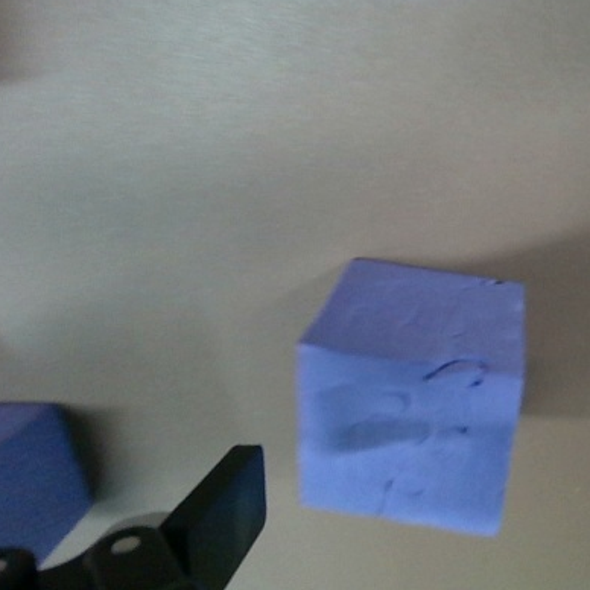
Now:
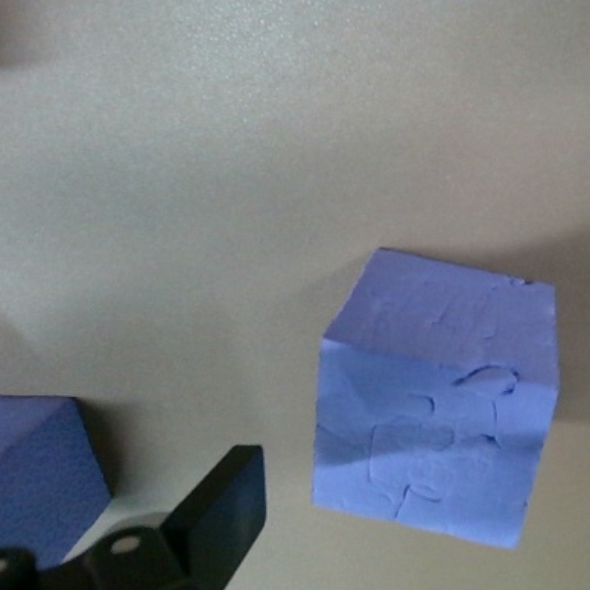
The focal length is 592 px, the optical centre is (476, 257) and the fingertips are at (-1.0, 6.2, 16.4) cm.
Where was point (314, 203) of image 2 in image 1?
[293, 214]
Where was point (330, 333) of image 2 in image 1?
[307, 338]
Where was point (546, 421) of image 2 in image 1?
[514, 410]
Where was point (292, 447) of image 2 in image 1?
[274, 448]
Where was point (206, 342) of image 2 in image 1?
[187, 348]
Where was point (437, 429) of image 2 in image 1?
[413, 424]
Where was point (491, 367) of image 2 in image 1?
[459, 361]
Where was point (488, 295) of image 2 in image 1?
[459, 296]
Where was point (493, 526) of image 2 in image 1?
[473, 516]
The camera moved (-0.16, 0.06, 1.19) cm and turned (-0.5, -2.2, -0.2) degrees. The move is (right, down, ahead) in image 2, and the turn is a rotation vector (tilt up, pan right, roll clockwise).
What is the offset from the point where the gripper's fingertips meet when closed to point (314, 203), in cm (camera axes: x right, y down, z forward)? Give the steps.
Same point in image 1: (293, 214)
Lens distortion: small
With the camera's turn undone = (293, 214) rotated by (0.5, 2.2, 0.2) degrees = (318, 209)
Parallax in y = 209 - 203 = 6 px, too small to triangulate
Depth: about 19.6 cm
Right of the camera = (x - centre x) * depth / focal length = (314 - 476) * 19.6 / 592 = -5.4 cm
Down from the camera = (y - centre y) * depth / focal length = (203 - 257) * 19.6 / 592 = -1.8 cm
From the fingertips = (right, down, depth) - fingertips = (-5.4, -1.8, 19.6) - (-1.0, 6.2, 16.4) = (-4.4, -8.0, 3.2) cm
Between the fingers? no
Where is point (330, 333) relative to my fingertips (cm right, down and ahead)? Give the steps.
Same point in image 1: (307, 338)
Lens distortion: small
With the camera's turn undone = (307, 338) rotated by (0.5, 2.2, 0.2) degrees = (331, 331)
Parallax in y = 331 - 333 = -2 px, too small to triangulate
Depth: about 15.1 cm
Right of the camera = (x - centre x) * depth / focal length = (330 - 476) * 15.1 / 592 = -3.7 cm
Down from the camera = (y - centre y) * depth / focal length = (333 - 257) * 15.1 / 592 = 1.9 cm
From the fingertips = (right, down, depth) - fingertips = (-3.7, 1.9, 15.1) - (-1.0, 6.2, 16.4) = (-2.7, -4.3, -1.3) cm
Between the fingers? no
